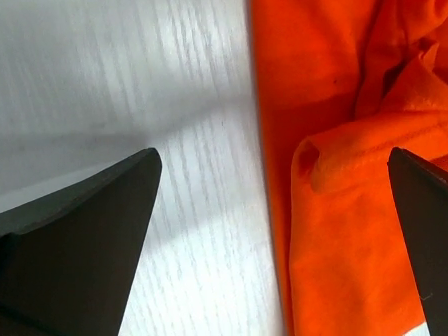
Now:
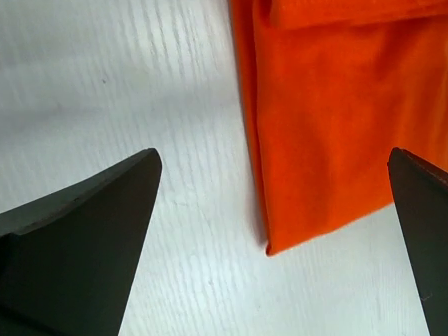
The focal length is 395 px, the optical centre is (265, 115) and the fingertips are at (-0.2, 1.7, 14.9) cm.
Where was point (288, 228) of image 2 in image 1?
out of view
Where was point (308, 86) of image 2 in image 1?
[345, 232]
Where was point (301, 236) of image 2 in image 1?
out of view
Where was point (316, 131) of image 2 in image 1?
[352, 274]
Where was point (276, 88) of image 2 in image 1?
[312, 239]
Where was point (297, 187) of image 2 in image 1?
[329, 326]
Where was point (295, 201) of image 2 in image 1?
out of view
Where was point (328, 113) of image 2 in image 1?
[364, 254]
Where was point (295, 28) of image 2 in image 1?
[337, 190]
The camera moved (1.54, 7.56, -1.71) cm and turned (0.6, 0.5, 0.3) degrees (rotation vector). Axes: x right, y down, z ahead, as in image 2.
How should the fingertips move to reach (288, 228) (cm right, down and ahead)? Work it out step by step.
In image 1: out of view, so can't triangulate
Depth by eye ≈ 24.1 cm
Right of the camera = (x − centre x) × depth / focal length = (288 − 265) × 24.1 / 395 = 1.4 cm
Down from the camera = (y − centre y) × depth / focal length = (228 − 115) × 24.1 / 395 = 6.9 cm
Offset = (right, down, depth) − fingertips = (1.4, 6.9, 24.1) − (-0.2, 1.7, 14.9) = (1.6, 5.2, 9.2) cm
Between the fingers? no
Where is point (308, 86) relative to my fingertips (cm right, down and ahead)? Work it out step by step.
In image 1: (345, 232)
Lens distortion: small
With the camera's turn undone = (345, 232) rotated by (-0.6, -0.5, -0.3) degrees = (342, 236)
Parallax in y = 236 − 86 = 150 px
Pixels from centre = 236 − 115 = 121 px
Depth = (focal length × move down − pixels from centre × move ahead) / parallax = (395 × 7.56 − 121 × (-1.71)) / 150 = (2986.2 − (-206.91)) / 150 = 3193.11 / 150 = 21.3 cm
Right of the camera = (x − centre x) × depth / focal length = (308 − 265) × 21.3 / 395 = 2.3 cm
Down from the camera = (y − centre y) × depth / focal length = (86 − 115) × 21.3 / 395 = -1.6 cm
Offset = (right, down, depth) − fingertips = (2.3, -1.6, 21.3) − (-0.2, 1.7, 14.9) = (2.5, -3.3, 6.4) cm
Between the fingers? no
